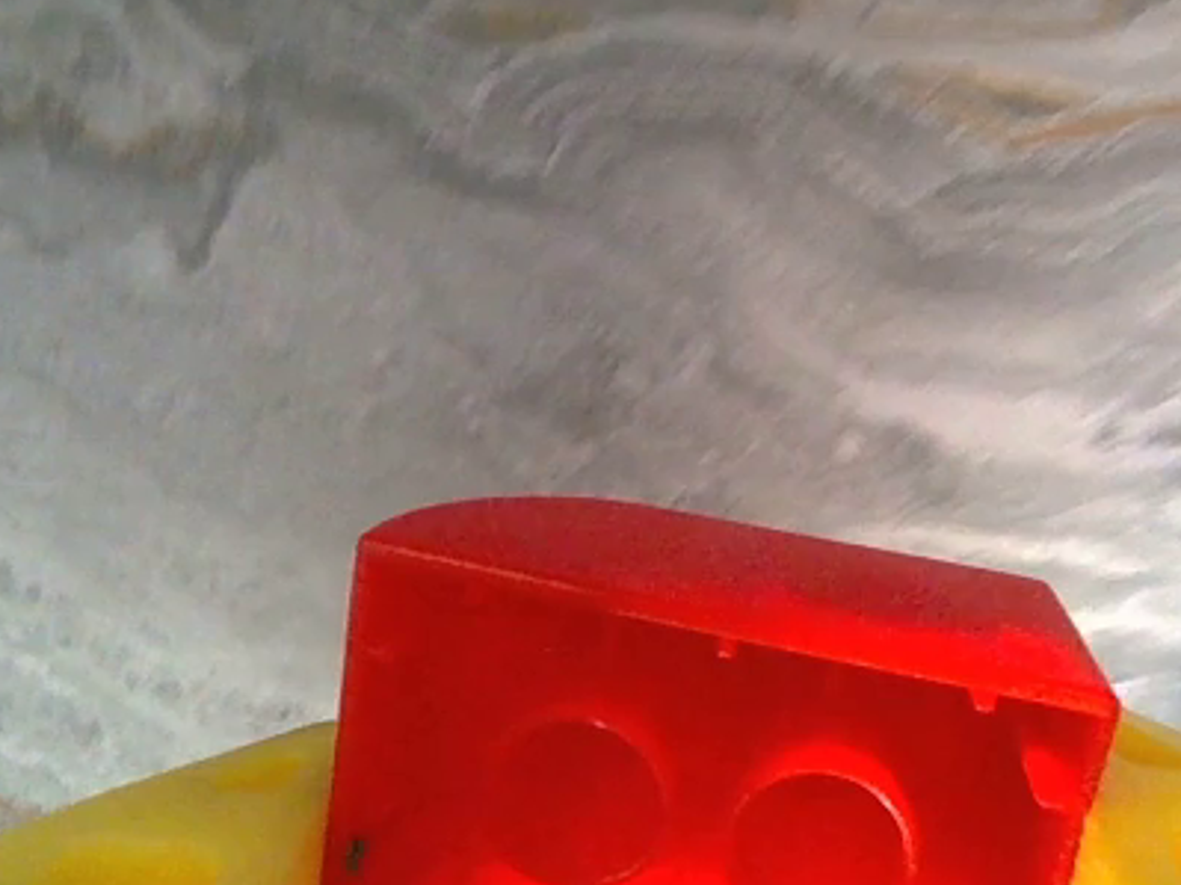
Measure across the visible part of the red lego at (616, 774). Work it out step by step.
Real size ≈ 4.7 cm
Opposite edges: (342, 723), (1072, 859)
Apparent size = √((1072 - 342)² + (859 - 723)²) = 743 px
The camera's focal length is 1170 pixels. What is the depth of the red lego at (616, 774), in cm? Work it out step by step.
Depth = focal length · real size / apparent size = 1170 · 4.7 / 743 = 7.4 cm
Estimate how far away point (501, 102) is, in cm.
12.2
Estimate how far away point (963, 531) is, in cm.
12.5
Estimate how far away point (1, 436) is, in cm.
12.7
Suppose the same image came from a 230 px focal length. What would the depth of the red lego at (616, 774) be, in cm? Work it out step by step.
Depth = focal length · real size / apparent size = 230 · 4.7 / 743 = 1.5 cm
